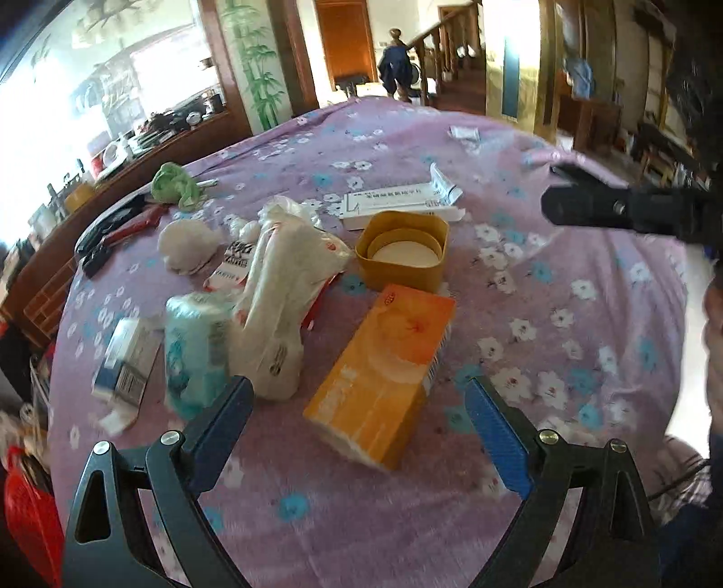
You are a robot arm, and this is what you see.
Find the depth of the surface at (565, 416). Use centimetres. It's about 12.3 centimetres away.
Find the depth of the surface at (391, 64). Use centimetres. It's about 203.9 centimetres away.
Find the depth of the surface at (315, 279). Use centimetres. It's about 17.9 centimetres away.
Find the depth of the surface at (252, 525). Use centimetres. It's about 11.1 centimetres away.
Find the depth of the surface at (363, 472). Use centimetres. It's about 12.9 centimetres away.
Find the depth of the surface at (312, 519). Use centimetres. It's about 11.4 centimetres away.
